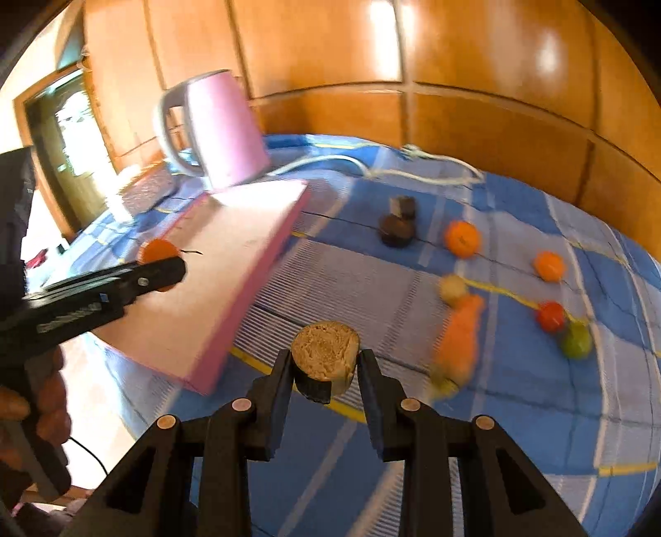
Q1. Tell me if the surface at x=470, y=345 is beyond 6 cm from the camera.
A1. yes

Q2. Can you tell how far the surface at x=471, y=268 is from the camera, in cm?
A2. about 23 cm

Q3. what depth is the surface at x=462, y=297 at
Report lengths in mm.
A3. about 191 mm

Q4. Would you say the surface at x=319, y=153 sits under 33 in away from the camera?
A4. yes

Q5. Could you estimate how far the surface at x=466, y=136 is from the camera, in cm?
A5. about 36 cm

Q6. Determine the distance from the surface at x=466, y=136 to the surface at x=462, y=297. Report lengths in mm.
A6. about 371 mm

